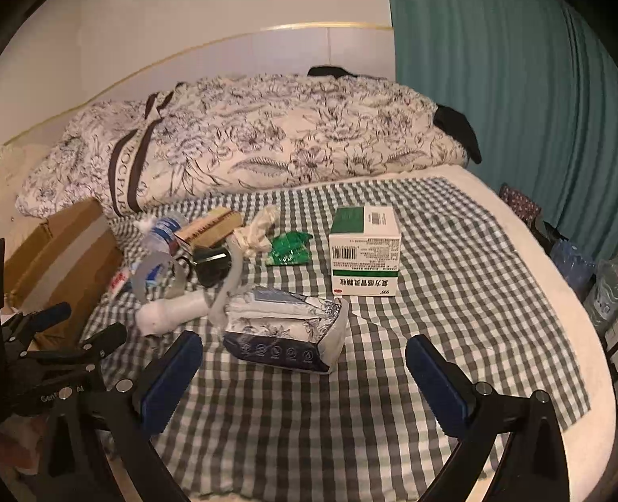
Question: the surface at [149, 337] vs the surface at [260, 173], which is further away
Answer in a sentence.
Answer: The surface at [260, 173] sits farther back.

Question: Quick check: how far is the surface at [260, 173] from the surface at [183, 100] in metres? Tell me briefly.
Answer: About 0.531m.

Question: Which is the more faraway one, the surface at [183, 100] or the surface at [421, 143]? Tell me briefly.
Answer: the surface at [183, 100]

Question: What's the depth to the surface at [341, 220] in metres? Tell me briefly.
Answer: Roughly 0.274m from the viewpoint.

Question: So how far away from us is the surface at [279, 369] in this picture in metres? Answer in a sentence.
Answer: It's roughly 0.220m from the lens.

